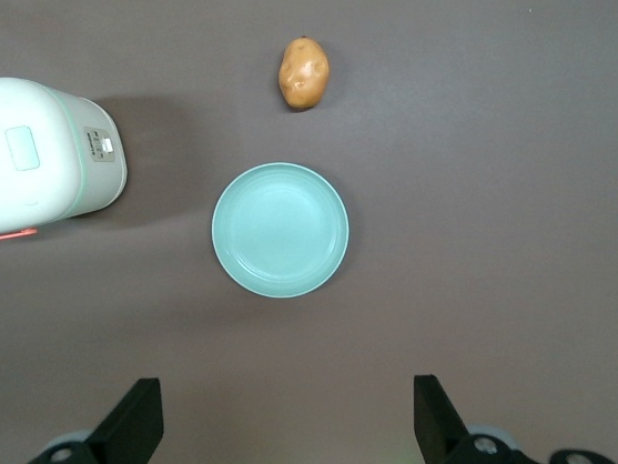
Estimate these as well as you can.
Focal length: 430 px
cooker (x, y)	<26, 158>
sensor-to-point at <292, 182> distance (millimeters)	625
